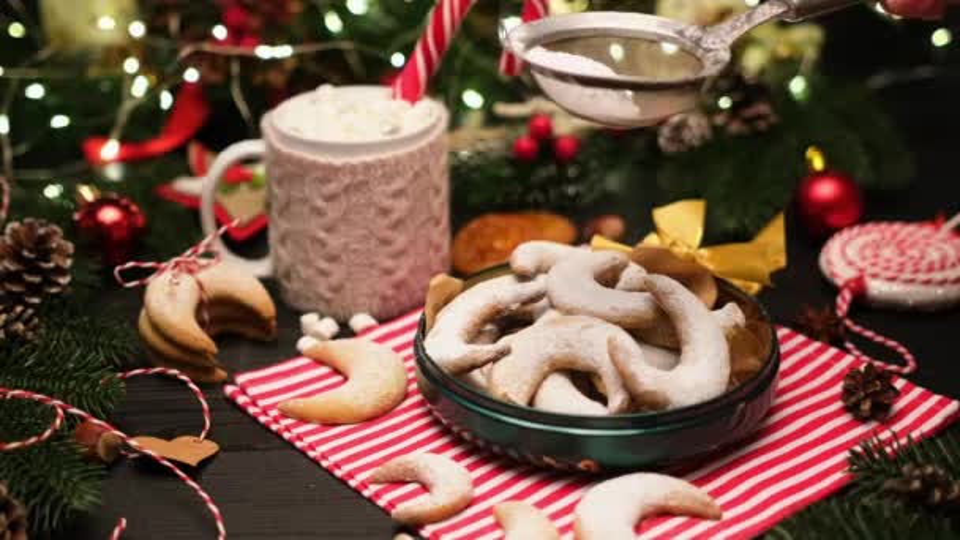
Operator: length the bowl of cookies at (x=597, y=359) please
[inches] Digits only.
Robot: 6.8
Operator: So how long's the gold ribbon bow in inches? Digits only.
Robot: 4.1
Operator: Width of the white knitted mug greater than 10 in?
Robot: no
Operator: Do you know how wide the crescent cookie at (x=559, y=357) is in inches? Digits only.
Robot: 2.8
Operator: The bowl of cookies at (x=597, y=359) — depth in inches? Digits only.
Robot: 36.5
